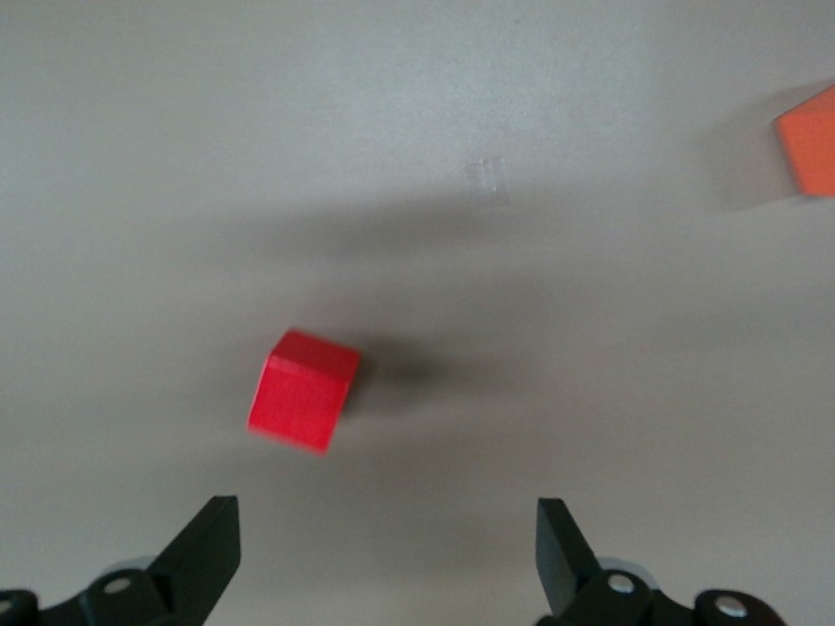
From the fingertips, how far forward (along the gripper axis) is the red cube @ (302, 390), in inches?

5

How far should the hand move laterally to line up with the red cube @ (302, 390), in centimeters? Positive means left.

6

